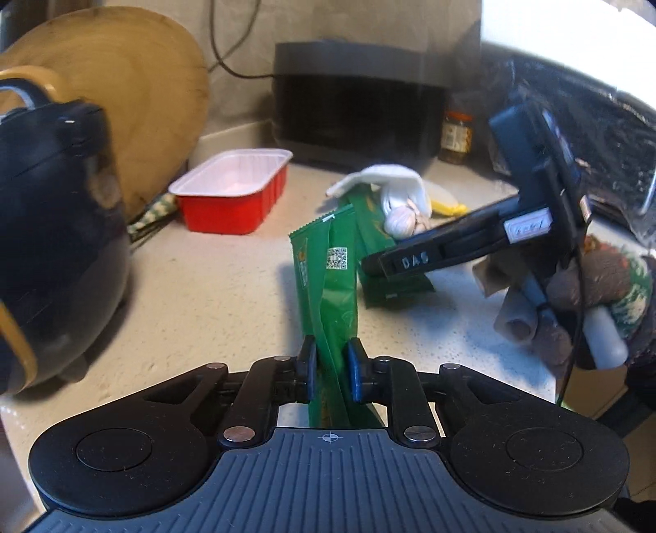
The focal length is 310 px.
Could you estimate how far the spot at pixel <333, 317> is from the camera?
13.1 centimeters.
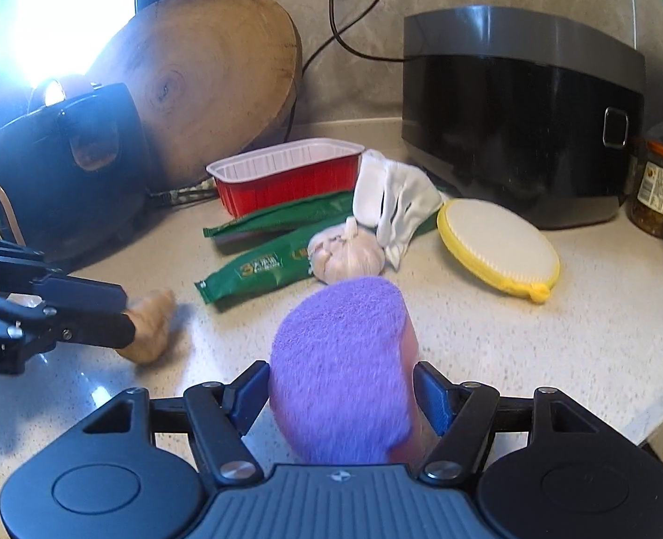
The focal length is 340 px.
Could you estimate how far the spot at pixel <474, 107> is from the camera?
30.2 centimeters.
